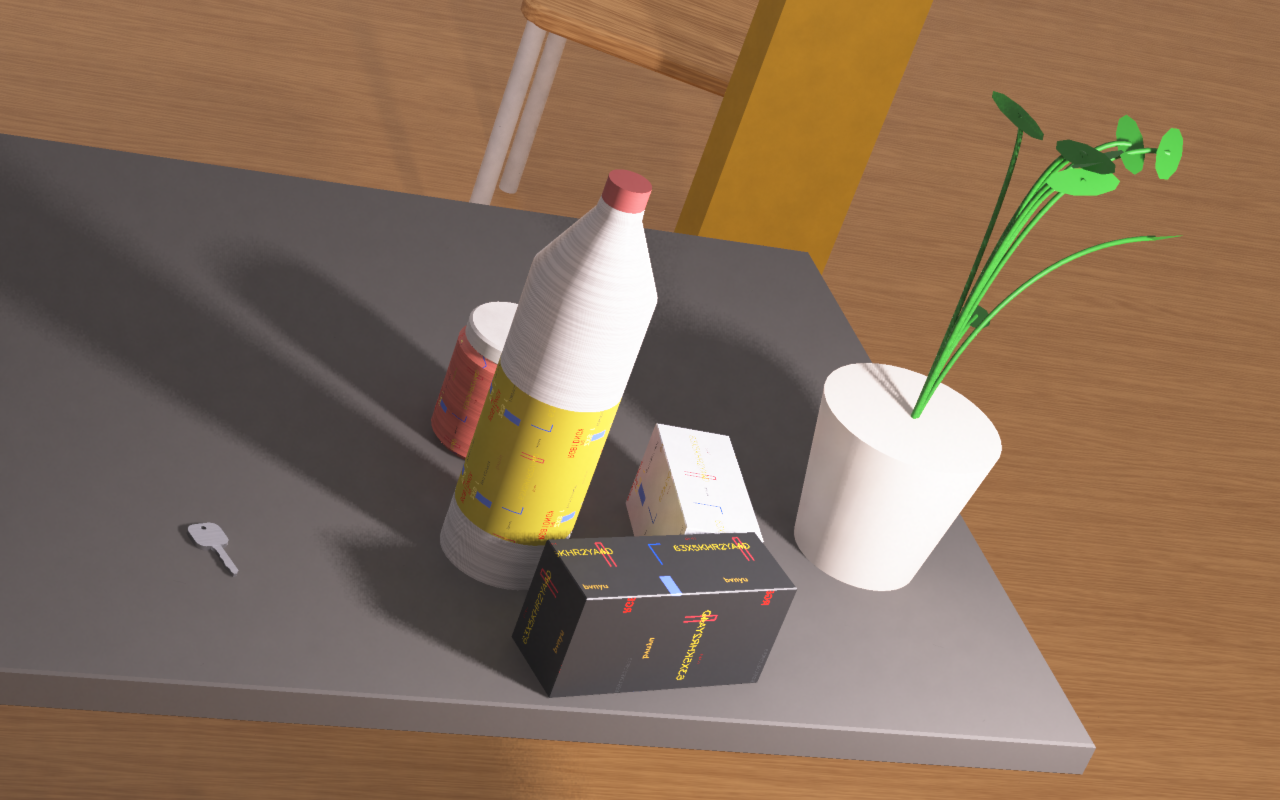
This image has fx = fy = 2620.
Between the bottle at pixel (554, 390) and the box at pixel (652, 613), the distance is 0.16 m.
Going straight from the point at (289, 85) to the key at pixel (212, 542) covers 2.34 m.
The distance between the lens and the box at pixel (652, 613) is 1.75 m.
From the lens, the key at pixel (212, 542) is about 1.78 m away.
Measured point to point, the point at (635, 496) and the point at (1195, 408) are 2.29 m apart.
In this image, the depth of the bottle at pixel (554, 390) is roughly 1.76 m.
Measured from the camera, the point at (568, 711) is 1.76 m away.
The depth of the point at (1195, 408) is 4.08 m.
